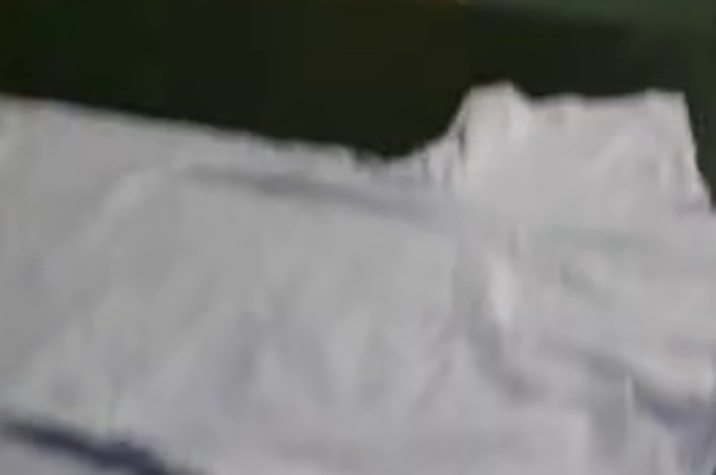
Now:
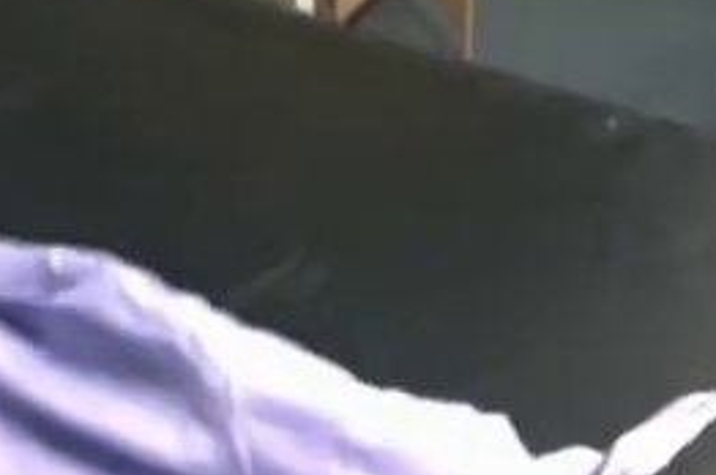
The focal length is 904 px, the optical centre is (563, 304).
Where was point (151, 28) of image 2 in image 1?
[241, 19]
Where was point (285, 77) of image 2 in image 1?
[365, 40]
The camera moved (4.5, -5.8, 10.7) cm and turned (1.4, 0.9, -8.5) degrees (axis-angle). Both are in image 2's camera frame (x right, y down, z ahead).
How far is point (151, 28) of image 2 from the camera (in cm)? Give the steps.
Match in image 1: (241, 19)
Lens distortion: small
Corrected for the turn = (241, 19) rotated by (-1.4, -0.9, 8.5) degrees = (272, -4)
Shift in x = 272 - 151 = 121 px
Pixels from centre = 272 - 563 = -291 px
Depth = (focal length · move right - pixels from centre · move ahead) / shift = (904 · 4.5 - (-291) · 10.7) / 121 = (4068 - (-3113.7)) / 121 = 7181.7 / 121 = 59.4 cm
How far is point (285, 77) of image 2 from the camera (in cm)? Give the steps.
Match in image 1: (365, 40)
Lens distortion: small
Corrected for the turn = (365, 40) rotated by (-1.4, -0.9, 8.5) degrees = (391, 36)
Shift in x = 391 - 285 = 106 px
Pixels from centre = 391 - 563 = -172 px
Depth = (focal length · move right - pixels from centre · move ahead) / shift = (904 · 4.5 - (-172) · 10.7) / 106 = (4068 - (-1840.4)) / 106 = 5908.4 / 106 = 55.7 cm
